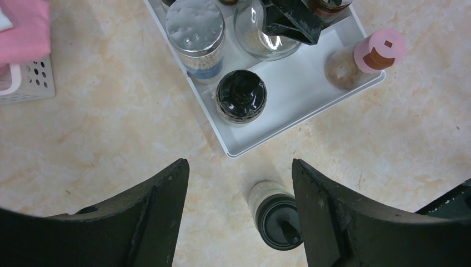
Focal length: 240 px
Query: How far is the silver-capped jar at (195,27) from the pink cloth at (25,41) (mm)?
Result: Approximately 206 millimeters
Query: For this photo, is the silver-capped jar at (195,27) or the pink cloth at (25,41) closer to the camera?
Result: The silver-capped jar
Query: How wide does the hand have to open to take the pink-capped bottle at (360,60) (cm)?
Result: Approximately 4.7 centimeters
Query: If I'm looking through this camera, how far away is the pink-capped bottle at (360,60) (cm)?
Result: Approximately 30.6 centimeters
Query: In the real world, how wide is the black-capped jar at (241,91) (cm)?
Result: Approximately 6.2 centimeters
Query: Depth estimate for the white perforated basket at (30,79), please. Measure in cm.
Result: Approximately 31.5 centimeters
